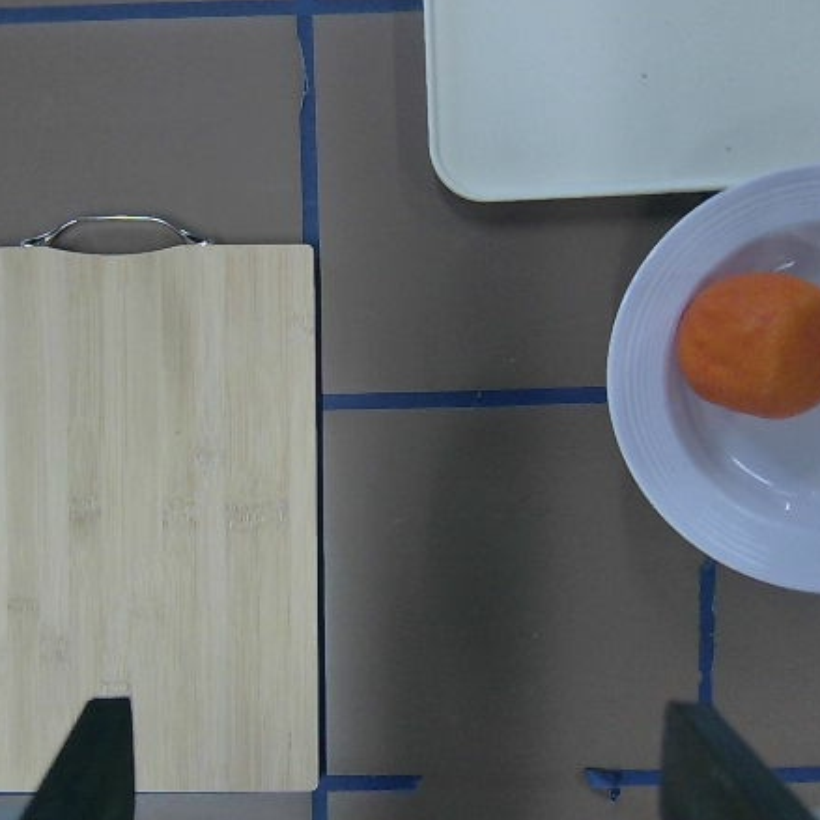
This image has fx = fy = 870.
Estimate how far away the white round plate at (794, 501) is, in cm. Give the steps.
Real size ≈ 21.4 cm
Edges: (755, 180), (755, 576)
Size in pixels = 576 − 180 = 396 px
Distance = focal length × real size ÷ size in pixels = 870 × 21.4 ÷ 396 = 47.0 cm
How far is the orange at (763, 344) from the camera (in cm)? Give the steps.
Real size ≈ 7.6 cm
Edges: (763, 273), (763, 417)
Size in pixels = 417 − 273 = 144 px
Distance = focal length × real size ÷ size in pixels = 870 × 7.6 ÷ 144 = 45.9 cm
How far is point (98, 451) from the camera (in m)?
0.525
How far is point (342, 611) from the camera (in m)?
0.536
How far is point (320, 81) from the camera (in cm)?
52.3
